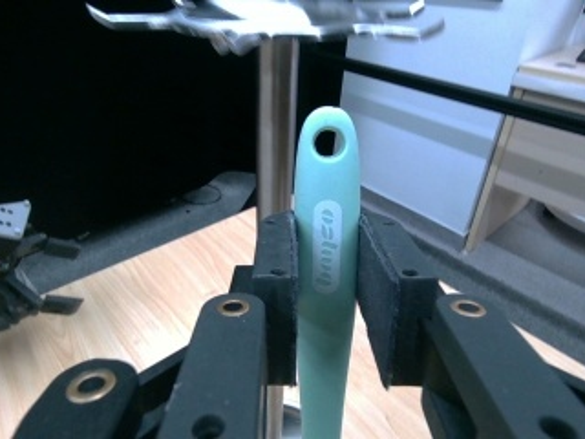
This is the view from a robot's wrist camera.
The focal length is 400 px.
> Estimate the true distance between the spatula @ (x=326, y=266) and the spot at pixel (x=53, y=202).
59.3 inches
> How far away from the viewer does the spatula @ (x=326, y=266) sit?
4.0 inches
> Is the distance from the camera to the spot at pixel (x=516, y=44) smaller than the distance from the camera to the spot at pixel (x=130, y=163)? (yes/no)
yes
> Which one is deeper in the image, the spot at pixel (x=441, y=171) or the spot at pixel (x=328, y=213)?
the spot at pixel (x=441, y=171)
